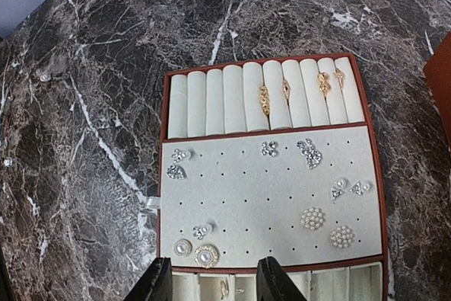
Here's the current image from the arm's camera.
Operator: To increase the gap between the rolls and the mixed jewelry by moving only the rolls, do I sweep it right or left in the image?
Robot: Left.
Operator: If you traced a finger across the picture starting from its left side, would it hit the rolls after the mixed jewelry?
Robot: No.
